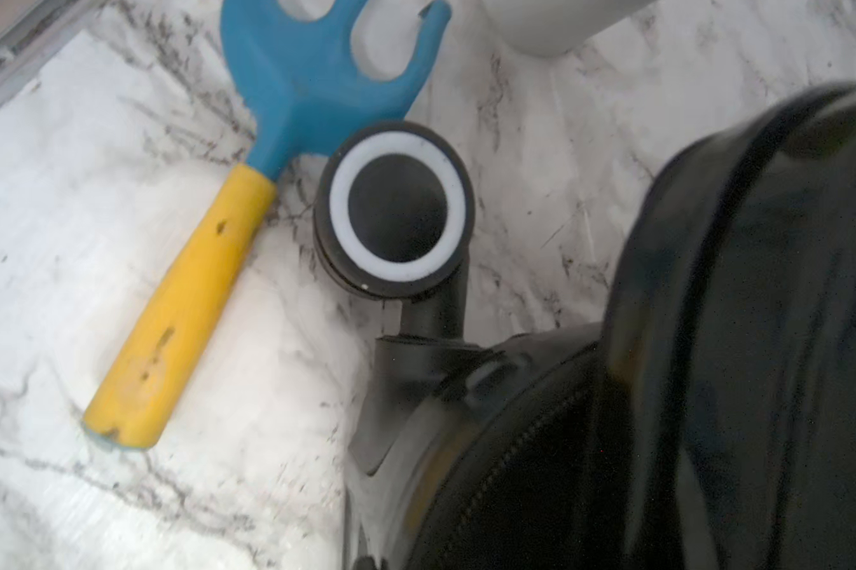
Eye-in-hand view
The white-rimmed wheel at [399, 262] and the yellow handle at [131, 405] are 10.0 centimetres apart.
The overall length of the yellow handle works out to 9.9 centimetres.
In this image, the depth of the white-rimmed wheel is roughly 12.7 centimetres.
